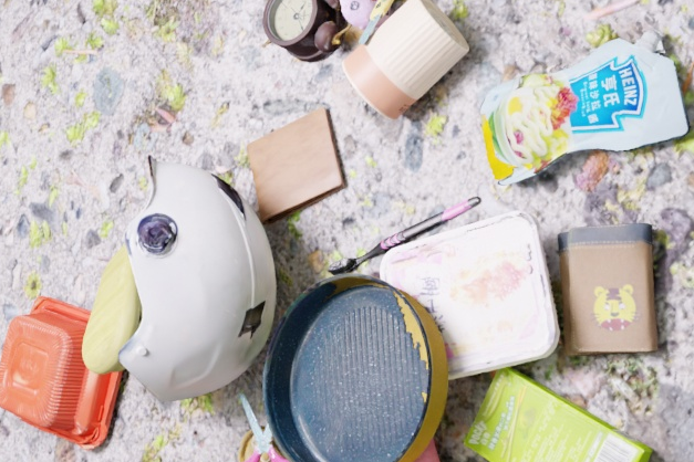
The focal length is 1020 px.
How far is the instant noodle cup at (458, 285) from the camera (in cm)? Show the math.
Opposite edges: (379, 277), (539, 233)
Real size ≈ 15.7 cm
Size in the image = √((539 - 379)² + (277 - 233)²) = 166 px
Depth = focal length · real size / size in the image = 1020 · 15.7 / 166 = 96.5 cm
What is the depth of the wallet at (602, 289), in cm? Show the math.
Opposite edges: (609, 225), (609, 354)
Real size ≈ 11.5 cm
Size in the image = 354 - 225 = 129 px
Depth = focal length · real size / size in the image = 1020 · 11.5 / 129 = 90.9 cm
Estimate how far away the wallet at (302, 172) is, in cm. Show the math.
Opposite edges: (326, 109), (265, 223)
Real size ≈ 14.5 cm
Size in the image = √((326 - 265)² + (223 - 109)²) = 129 px
Depth = focal length · real size / size in the image = 1020 · 14.5 / 129 = 114.7 cm
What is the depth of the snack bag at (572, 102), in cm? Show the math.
Opposite edges: (483, 135), (679, 80)
Real size ≈ 19.0 cm
Size in the image = √((679 - 483)² + (135 - 80)²) = 204 px
Depth = focal length · real size / size in the image = 1020 · 19.0 / 204 = 95.0 cm
